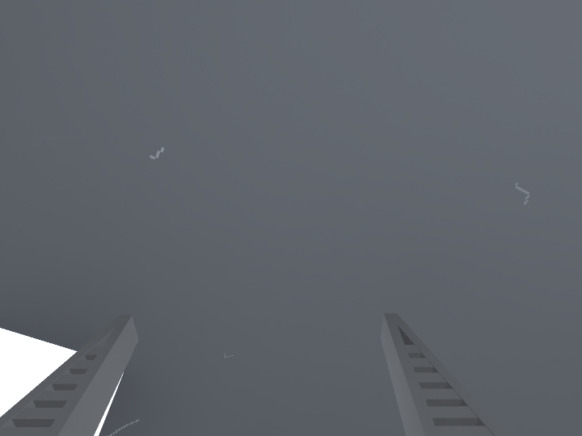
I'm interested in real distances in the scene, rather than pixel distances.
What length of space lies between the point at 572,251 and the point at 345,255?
6.3 centimetres

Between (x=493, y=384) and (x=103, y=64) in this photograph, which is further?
(x=493, y=384)

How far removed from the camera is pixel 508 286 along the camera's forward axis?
0.110 meters

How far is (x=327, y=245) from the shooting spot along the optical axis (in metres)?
0.103

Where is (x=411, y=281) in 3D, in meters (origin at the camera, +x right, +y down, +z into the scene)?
(0.035, 0.018, 0.109)

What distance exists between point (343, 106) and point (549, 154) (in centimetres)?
5.2

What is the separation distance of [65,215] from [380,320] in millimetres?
95

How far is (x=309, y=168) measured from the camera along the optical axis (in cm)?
9.3

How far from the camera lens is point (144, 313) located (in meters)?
0.114

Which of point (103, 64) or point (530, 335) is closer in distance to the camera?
point (103, 64)

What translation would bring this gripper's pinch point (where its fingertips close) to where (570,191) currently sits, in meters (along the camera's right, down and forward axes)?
(0.080, -0.035, 0.001)

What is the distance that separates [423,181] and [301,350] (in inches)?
2.60

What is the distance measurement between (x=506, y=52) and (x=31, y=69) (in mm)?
103

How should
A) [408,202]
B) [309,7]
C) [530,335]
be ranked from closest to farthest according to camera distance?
[309,7]
[408,202]
[530,335]

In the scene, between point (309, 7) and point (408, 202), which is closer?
point (309, 7)

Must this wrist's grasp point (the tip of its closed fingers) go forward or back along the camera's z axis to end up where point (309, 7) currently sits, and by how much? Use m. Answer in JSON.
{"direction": "back", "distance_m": 0.019}

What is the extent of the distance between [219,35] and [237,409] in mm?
122

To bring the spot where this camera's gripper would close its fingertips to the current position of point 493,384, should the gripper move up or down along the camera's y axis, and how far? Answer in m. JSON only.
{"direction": "down", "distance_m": 0.030}

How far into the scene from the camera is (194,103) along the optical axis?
0.085 m

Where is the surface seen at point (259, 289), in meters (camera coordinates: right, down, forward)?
(-0.009, 0.021, 0.110)

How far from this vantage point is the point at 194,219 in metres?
0.099

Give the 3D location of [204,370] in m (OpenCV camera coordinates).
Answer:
(-0.029, 0.051, 0.125)

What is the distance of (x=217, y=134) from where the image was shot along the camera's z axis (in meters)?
0.089

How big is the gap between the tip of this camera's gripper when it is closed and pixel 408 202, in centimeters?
5.0

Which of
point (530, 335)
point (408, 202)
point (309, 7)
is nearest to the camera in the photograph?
point (309, 7)

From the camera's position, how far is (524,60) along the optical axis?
82mm

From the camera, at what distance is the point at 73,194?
96mm
